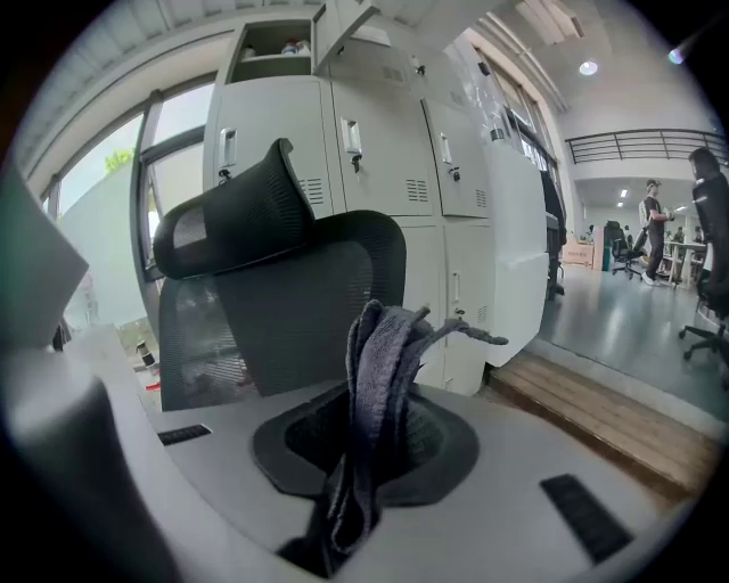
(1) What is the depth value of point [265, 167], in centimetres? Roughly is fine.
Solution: 15
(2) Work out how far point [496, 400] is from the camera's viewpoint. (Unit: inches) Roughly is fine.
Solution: 29
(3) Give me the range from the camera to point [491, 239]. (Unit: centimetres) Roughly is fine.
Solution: 60
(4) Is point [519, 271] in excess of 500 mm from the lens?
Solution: Yes.
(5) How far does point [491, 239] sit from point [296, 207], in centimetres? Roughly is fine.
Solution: 73
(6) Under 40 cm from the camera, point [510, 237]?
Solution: No.
